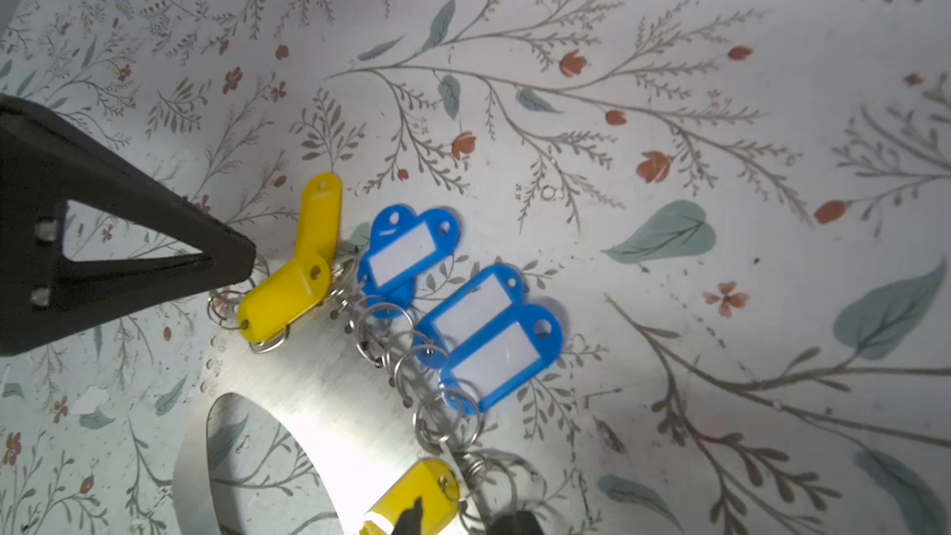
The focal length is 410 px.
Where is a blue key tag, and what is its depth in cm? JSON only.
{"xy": [514, 347], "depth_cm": 14.9}
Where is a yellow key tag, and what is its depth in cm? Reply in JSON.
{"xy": [429, 482], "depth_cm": 14.3}
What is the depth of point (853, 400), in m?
0.112
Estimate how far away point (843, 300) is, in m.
0.118
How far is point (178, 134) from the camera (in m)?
0.261
